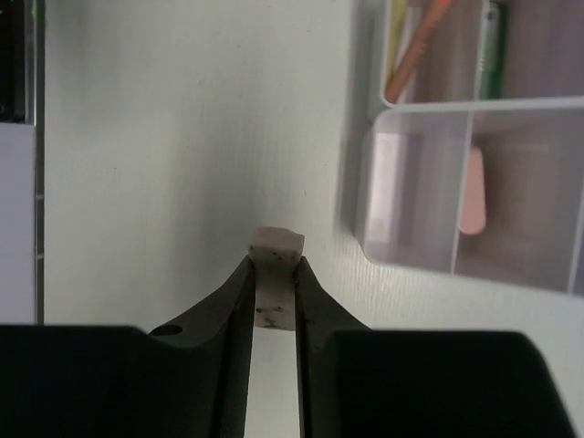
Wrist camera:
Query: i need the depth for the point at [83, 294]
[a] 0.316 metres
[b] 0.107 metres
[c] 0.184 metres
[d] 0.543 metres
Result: [a] 0.316 metres
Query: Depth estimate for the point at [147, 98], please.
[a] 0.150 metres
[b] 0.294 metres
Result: [b] 0.294 metres
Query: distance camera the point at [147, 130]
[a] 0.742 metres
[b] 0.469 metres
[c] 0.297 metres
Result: [c] 0.297 metres
